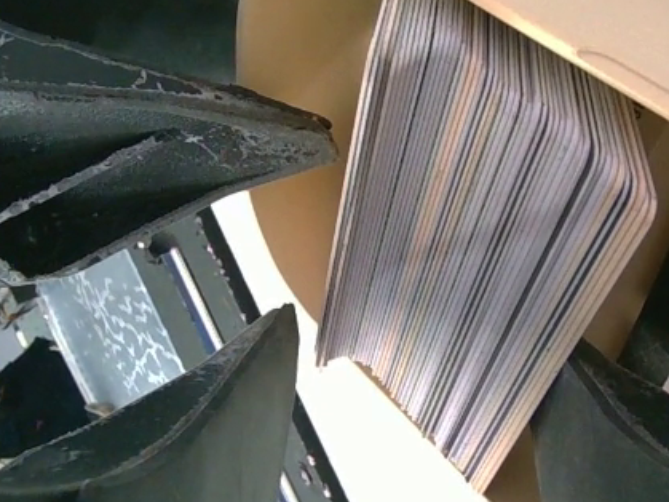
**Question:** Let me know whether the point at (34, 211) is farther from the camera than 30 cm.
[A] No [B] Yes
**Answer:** A

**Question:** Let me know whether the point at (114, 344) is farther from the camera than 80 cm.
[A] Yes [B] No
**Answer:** B

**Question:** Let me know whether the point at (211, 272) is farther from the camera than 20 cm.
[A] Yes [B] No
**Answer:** A

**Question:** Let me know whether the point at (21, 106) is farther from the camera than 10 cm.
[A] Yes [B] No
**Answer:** A

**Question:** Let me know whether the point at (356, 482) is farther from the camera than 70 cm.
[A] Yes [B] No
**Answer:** B

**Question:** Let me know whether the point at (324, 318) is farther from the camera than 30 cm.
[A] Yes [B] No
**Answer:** B

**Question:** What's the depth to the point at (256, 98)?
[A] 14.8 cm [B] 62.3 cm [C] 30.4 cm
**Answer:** A

